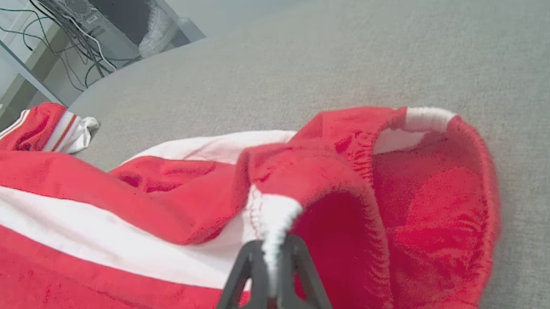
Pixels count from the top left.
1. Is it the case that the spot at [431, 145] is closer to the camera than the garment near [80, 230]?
No.
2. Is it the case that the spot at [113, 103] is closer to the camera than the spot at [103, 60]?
Yes.
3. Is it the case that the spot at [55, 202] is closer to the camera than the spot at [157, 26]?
Yes.
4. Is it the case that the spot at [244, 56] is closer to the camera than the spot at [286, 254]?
No.
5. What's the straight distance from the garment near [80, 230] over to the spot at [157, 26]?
1.290 m.
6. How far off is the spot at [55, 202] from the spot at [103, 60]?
1.284 m.
